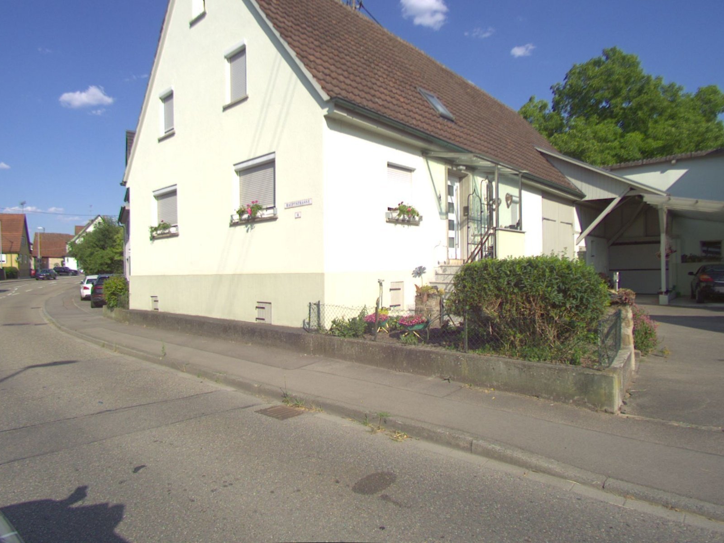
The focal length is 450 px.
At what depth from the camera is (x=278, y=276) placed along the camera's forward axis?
8.81 metres

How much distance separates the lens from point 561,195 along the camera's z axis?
16336 millimetres

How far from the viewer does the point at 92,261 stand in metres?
42.5

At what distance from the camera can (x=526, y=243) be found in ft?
36.4

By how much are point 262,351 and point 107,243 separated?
4155cm

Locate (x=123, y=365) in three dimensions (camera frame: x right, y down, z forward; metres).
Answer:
(-4.98, 1.91, 9.09)

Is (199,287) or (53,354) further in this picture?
(53,354)

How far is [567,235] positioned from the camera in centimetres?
1818

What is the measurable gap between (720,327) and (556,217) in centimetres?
601

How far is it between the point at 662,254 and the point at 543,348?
1936 centimetres

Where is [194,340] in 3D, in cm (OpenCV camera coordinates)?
(-387, 156, 1018)

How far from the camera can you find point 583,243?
18734 millimetres

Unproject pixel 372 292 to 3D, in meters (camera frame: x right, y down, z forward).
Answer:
(0.20, 0.39, 8.90)

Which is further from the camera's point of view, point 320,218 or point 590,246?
point 590,246

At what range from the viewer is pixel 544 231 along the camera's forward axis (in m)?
19.6

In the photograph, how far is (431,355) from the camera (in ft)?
22.5

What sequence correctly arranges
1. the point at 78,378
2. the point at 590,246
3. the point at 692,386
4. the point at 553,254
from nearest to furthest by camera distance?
the point at 692,386, the point at 78,378, the point at 553,254, the point at 590,246

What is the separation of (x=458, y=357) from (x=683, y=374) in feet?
12.8

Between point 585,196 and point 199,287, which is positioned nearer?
point 199,287

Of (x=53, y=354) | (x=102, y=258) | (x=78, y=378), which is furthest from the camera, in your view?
(x=102, y=258)

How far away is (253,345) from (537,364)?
525 cm

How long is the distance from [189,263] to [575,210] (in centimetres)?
1536

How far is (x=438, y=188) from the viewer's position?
1095 cm
